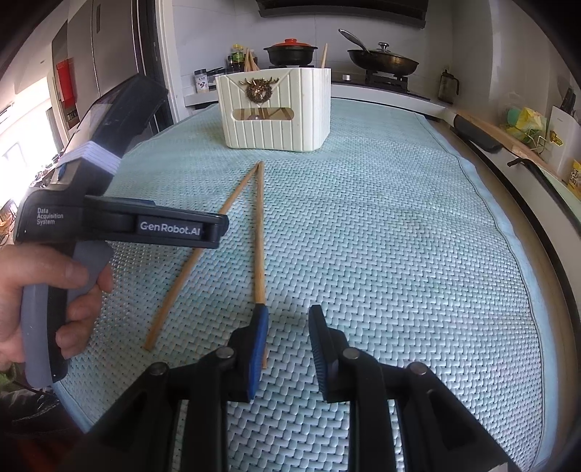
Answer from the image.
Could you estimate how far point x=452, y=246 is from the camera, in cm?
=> 16.3 centimetres
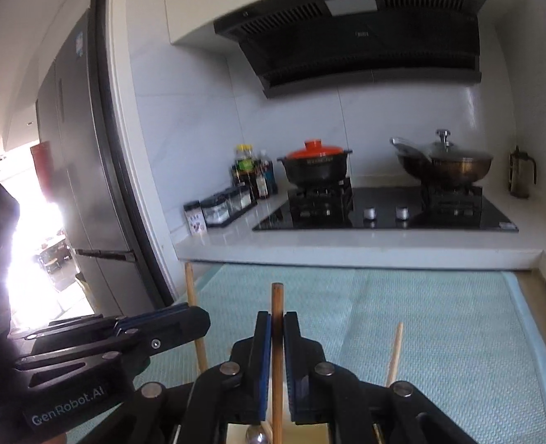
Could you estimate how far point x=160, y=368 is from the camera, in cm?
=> 35.8 centimetres
